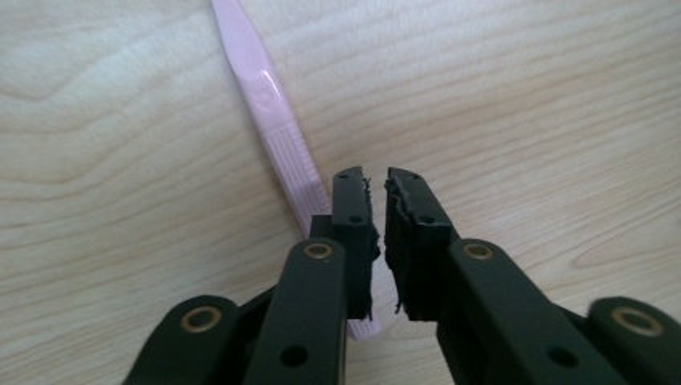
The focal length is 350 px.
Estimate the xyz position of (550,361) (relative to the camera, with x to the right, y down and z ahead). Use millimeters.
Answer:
(28, 23, 47)

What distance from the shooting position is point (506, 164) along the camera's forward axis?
134mm

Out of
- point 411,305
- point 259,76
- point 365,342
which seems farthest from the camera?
point 365,342

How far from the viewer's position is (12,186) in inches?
4.00

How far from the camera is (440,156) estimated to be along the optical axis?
5.01 inches

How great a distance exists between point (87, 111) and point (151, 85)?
20 millimetres

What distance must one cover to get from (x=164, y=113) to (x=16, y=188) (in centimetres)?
4.8

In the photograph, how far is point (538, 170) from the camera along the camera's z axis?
137 mm

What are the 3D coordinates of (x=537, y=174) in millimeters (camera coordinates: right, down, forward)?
(78, -7, 137)

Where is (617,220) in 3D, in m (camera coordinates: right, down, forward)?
(0.120, 0.012, 0.150)

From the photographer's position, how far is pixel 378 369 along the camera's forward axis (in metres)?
0.14

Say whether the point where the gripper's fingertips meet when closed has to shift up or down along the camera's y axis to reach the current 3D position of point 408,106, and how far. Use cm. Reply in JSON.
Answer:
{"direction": "up", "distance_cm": 3.2}

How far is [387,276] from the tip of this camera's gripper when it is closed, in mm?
35

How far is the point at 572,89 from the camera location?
13.3cm

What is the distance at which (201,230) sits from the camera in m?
0.12

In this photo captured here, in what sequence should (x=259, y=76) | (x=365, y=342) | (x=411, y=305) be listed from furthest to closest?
(x=365, y=342), (x=259, y=76), (x=411, y=305)

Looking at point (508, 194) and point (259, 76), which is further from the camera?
point (508, 194)

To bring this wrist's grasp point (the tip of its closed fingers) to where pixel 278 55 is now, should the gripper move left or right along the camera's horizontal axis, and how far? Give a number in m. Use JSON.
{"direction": "left", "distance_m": 0.029}

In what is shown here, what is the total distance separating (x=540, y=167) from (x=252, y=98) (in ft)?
0.37

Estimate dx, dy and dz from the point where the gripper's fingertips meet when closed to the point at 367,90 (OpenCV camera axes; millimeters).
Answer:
(-1, -36, 6)

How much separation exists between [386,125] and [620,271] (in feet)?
0.43

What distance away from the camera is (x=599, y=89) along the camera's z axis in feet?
0.45

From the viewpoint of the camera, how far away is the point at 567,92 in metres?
0.13

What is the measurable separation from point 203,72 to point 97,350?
0.10 metres

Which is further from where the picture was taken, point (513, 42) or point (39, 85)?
point (513, 42)

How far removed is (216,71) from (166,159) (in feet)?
0.10
